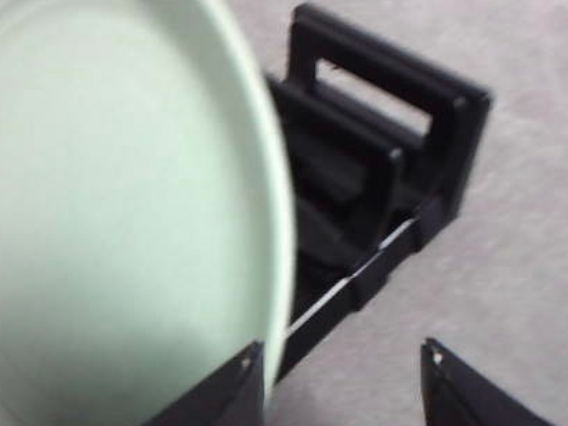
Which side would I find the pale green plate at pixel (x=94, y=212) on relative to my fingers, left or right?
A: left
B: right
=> A
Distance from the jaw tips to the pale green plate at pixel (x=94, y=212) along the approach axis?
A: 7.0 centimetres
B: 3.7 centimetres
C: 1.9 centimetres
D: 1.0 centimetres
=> A
